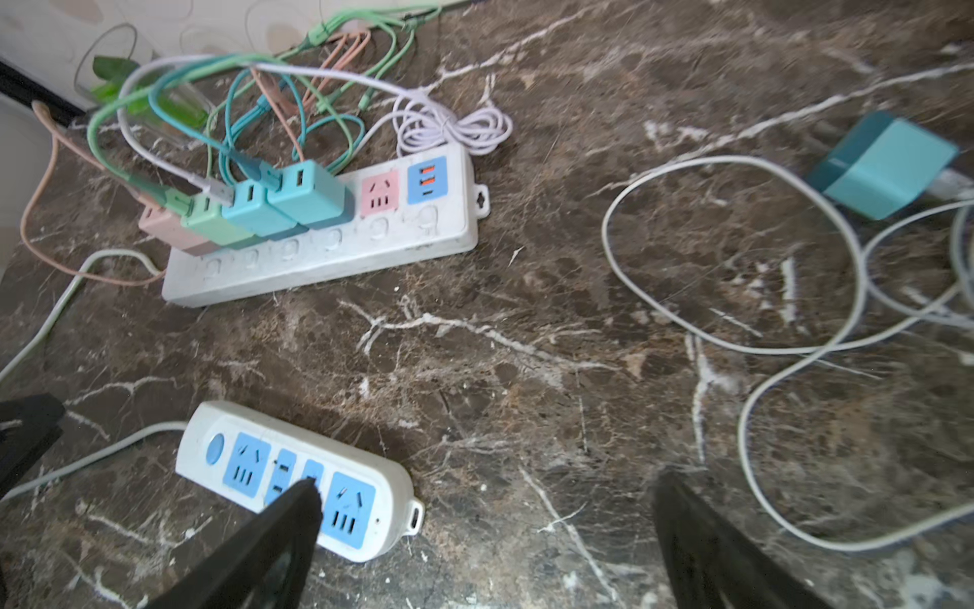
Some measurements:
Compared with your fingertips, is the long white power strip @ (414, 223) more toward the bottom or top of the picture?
top

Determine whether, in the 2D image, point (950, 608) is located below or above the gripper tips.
below

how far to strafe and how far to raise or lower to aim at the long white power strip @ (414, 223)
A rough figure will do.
2 inches left and 1 inch up

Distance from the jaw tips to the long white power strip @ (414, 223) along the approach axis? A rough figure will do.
8 inches

